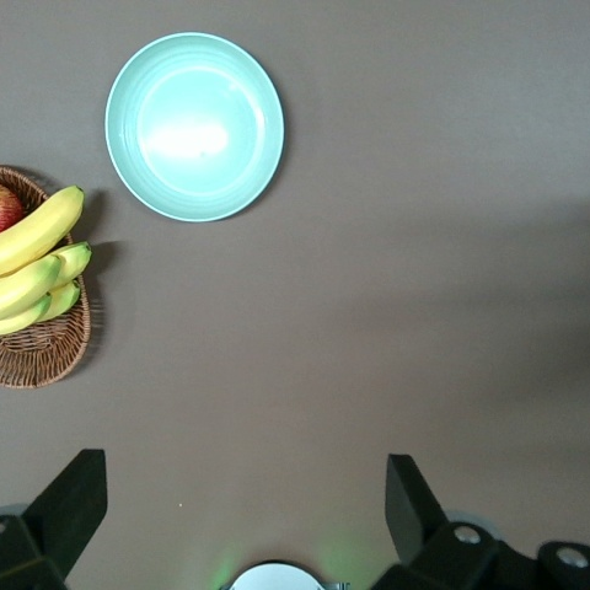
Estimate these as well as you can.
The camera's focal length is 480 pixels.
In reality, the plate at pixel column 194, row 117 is 196 millimetres wide.
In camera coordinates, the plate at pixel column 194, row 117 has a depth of 536 millimetres.
